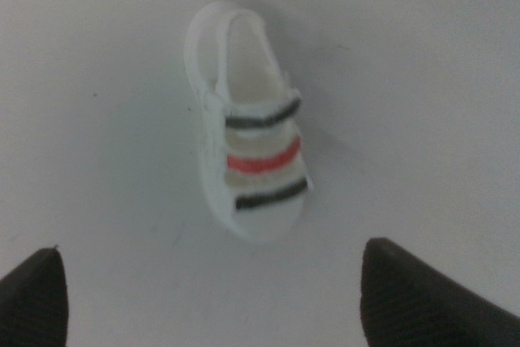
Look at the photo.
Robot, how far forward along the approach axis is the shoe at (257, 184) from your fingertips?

12.2 centimetres ahead.

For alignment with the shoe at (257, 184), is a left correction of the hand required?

no

